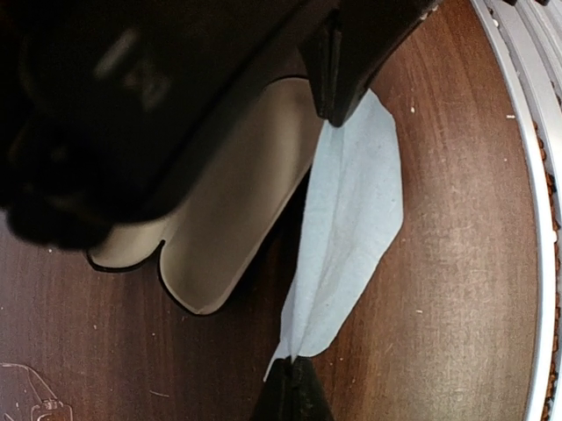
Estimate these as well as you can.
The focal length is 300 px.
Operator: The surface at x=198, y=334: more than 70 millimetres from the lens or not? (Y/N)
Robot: Y
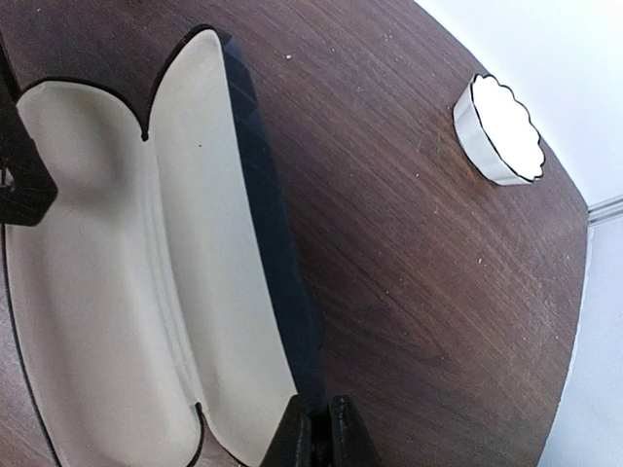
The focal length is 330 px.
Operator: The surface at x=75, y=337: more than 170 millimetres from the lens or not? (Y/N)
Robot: N
